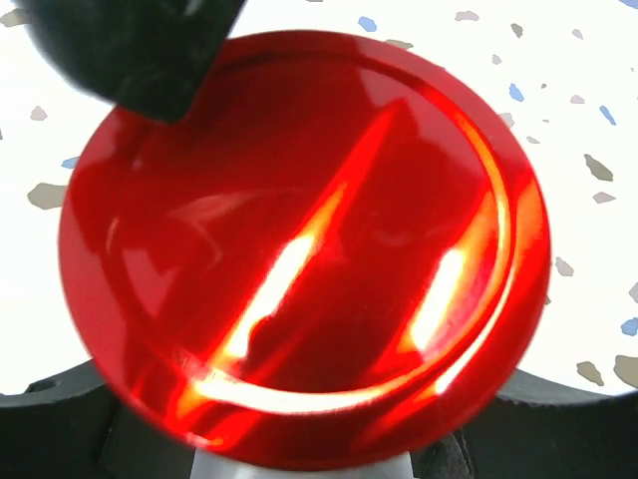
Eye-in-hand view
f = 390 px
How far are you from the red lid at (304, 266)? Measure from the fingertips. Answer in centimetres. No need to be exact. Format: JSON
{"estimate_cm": 11}
